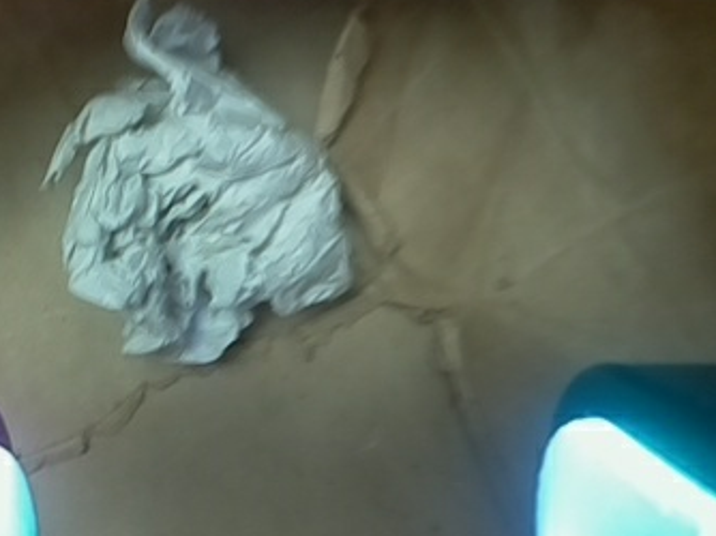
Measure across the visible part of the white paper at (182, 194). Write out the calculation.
Physical size ≈ 4.9 cm
Edges: (72, 289), (277, 114)
Size in the image = √((277 - 72)² + (289 - 114)²) = 270 px
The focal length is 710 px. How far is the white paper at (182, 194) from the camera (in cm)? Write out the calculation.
Depth = focal length × physical size / size in the image = 710 × 4.9 / 270 = 12.9 cm
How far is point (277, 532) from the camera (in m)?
0.15
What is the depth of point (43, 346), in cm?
15.3
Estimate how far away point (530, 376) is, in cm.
15.3
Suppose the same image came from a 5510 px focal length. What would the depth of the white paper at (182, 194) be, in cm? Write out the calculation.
Depth = focal length × physical size / size in the image = 5510 × 4.9 / 270 = 100.0 cm
